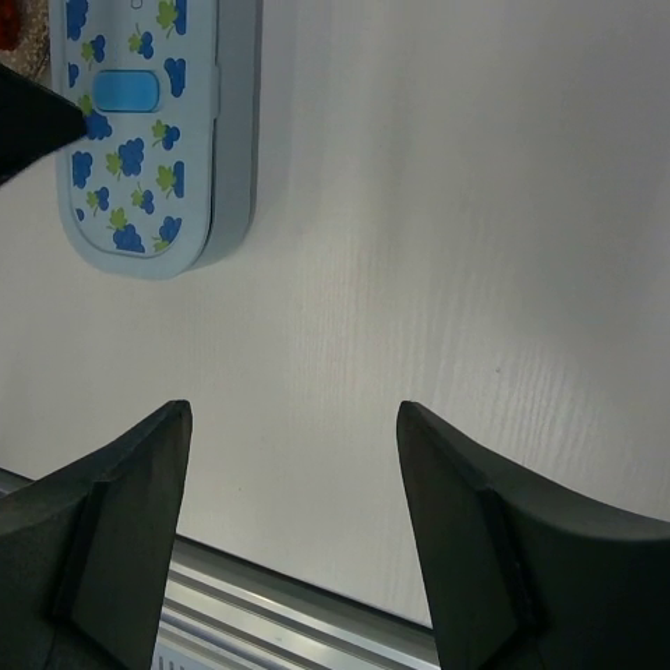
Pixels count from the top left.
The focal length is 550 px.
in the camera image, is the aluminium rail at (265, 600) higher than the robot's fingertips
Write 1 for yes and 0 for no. 0
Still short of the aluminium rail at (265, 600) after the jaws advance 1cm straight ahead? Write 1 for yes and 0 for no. 1
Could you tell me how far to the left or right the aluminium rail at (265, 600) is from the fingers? left 2.1cm
